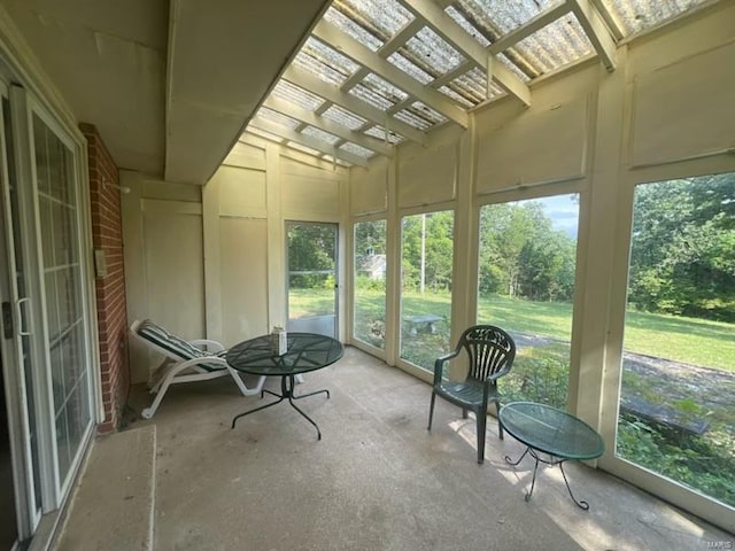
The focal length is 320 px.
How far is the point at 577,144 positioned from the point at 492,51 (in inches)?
33.0

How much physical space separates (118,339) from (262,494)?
2.17 m

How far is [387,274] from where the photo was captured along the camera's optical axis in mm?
4031

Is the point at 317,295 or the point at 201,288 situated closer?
the point at 201,288

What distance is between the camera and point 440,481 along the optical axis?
202 cm

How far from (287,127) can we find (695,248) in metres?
3.60

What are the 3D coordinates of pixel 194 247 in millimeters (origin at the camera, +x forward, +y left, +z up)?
(3830, 2069, 337)

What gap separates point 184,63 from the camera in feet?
4.29

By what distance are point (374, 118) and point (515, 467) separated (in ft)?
9.78

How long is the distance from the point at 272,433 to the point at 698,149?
3261 millimetres

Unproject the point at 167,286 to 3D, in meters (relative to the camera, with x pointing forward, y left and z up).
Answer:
(3.73, 2.34, -0.13)

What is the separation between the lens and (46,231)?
1650mm

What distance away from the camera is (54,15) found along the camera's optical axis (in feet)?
3.84

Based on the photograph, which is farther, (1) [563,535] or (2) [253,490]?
(2) [253,490]

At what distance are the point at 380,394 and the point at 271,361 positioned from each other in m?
1.20

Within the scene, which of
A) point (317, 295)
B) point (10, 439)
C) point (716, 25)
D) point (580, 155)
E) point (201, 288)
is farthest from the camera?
point (317, 295)

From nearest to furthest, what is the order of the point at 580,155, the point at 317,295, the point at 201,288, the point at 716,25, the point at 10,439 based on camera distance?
the point at 10,439, the point at 716,25, the point at 580,155, the point at 201,288, the point at 317,295

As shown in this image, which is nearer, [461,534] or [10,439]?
[10,439]

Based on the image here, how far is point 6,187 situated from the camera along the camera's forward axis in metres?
1.25

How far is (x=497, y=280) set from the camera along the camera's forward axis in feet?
9.25

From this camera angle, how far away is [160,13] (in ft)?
3.86

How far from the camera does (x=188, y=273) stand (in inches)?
150

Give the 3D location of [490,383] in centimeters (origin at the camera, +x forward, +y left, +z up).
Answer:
(233, -90, -79)
